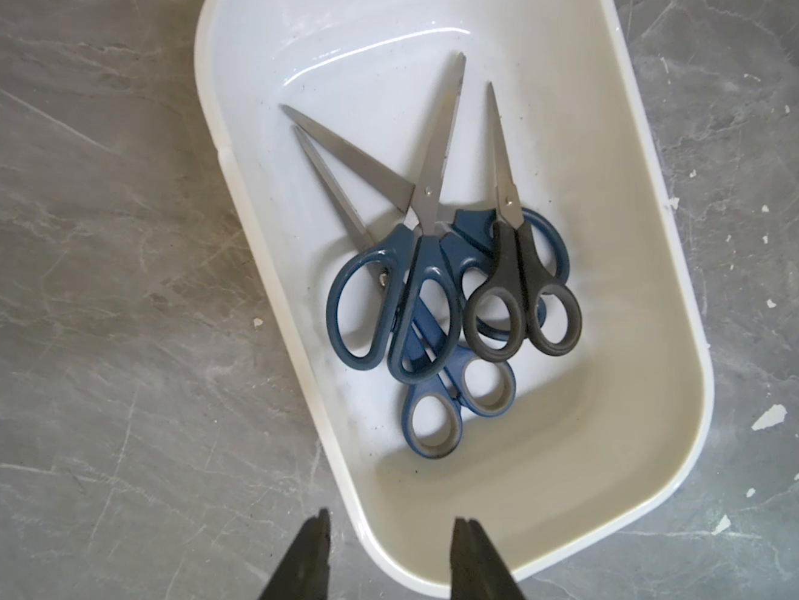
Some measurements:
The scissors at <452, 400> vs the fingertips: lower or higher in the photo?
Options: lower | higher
higher

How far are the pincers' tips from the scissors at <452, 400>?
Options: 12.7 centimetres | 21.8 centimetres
12.7 centimetres

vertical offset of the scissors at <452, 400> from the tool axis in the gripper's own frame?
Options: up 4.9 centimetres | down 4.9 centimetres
down 4.9 centimetres

